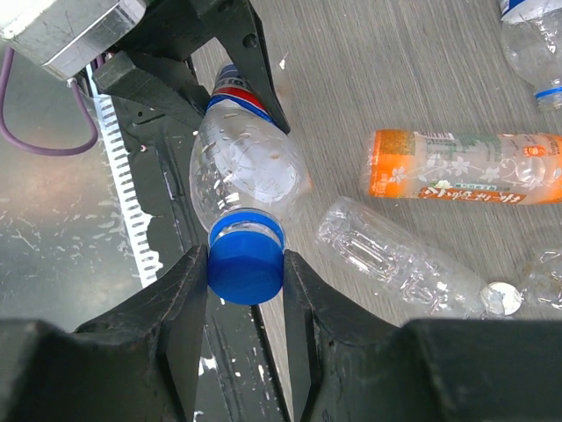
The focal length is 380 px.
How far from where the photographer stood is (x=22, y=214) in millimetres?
488

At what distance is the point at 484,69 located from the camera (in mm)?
385

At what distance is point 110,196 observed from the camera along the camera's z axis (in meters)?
0.462

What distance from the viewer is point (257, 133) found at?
0.185m

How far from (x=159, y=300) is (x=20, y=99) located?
0.543 metres

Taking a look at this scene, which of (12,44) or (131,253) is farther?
(131,253)

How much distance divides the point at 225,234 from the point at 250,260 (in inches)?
0.61

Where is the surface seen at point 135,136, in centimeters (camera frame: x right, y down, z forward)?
(-17.9, -9.1, 45.4)

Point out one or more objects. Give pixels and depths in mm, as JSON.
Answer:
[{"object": "blue cap", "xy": [245, 255], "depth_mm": 139}]

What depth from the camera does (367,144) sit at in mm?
355

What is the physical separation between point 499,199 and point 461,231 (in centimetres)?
5.5

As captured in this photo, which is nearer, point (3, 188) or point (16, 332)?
point (16, 332)

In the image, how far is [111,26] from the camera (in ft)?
0.383

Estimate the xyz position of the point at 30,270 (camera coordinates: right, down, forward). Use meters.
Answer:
(-0.340, 0.080, 0.487)

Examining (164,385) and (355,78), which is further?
(355,78)

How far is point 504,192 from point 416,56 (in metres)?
0.162

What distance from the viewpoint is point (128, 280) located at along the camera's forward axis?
1.507 feet

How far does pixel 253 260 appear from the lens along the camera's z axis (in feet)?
0.456
